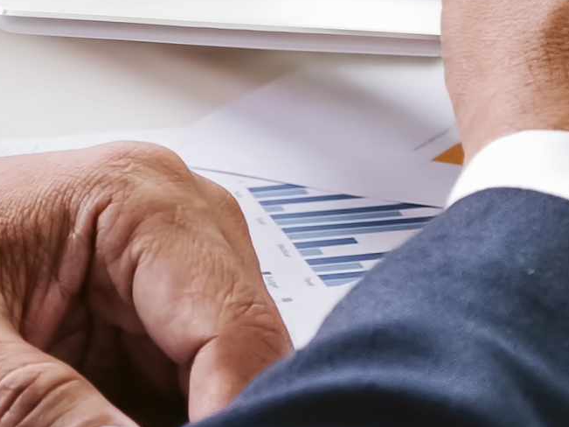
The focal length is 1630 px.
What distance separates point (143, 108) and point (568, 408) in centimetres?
51

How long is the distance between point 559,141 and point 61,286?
20 centimetres

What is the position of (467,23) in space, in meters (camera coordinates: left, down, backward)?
(-0.06, -0.06, -0.51)

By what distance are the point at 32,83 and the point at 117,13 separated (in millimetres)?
82

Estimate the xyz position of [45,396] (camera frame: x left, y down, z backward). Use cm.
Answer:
(7, 6, -49)

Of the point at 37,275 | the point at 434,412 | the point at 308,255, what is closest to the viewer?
the point at 434,412

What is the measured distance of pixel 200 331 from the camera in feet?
1.71

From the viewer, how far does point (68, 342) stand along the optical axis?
0.56 meters

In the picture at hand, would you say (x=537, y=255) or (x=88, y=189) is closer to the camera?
(x=537, y=255)

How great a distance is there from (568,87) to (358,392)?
0.14 meters

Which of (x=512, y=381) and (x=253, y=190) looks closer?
(x=512, y=381)

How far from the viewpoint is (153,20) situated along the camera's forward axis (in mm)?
793

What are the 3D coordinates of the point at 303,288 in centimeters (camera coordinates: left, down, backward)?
(-1, 3, -64)

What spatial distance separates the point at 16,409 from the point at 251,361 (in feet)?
0.24

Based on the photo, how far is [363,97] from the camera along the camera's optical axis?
85 cm

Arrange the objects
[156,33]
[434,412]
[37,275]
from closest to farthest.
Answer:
[434,412]
[37,275]
[156,33]

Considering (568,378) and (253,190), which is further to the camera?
(253,190)

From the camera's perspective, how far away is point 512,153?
430 millimetres

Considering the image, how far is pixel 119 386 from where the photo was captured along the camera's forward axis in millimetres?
571

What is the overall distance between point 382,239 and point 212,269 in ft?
0.57

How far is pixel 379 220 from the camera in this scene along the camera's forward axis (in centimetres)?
72

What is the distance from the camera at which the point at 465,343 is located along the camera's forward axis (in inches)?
13.9

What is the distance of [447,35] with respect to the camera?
0.52 meters
